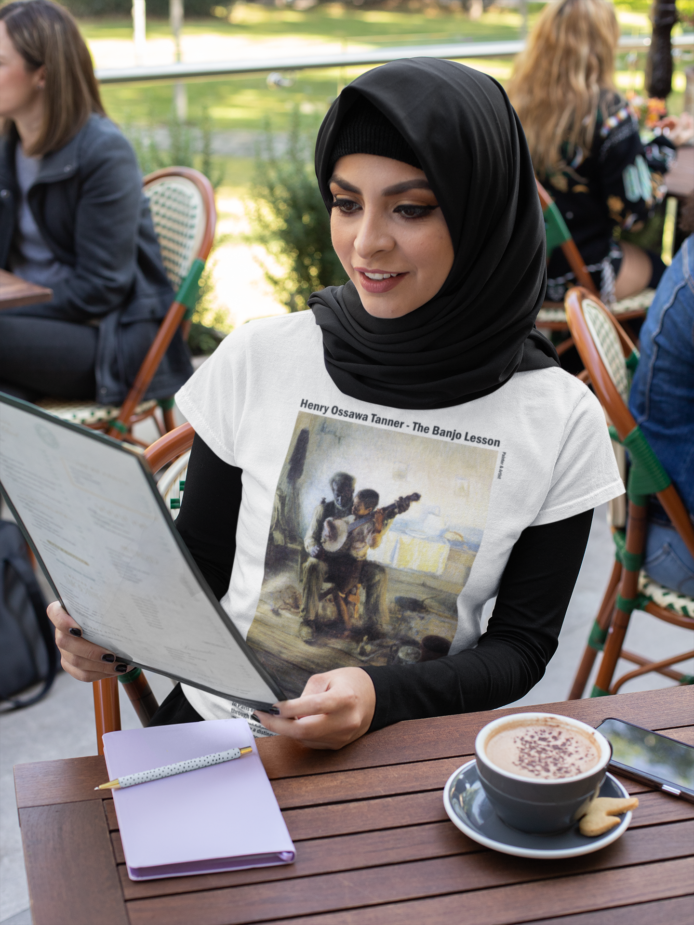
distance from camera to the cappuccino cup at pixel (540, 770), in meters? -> 1.140 meters
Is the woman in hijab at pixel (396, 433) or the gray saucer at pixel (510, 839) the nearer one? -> the gray saucer
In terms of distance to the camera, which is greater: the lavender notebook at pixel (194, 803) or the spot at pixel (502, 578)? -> the spot at pixel (502, 578)
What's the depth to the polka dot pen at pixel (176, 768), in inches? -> 48.2 inches
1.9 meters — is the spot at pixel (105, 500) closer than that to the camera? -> yes
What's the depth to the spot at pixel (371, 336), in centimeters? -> 154.9 centimeters
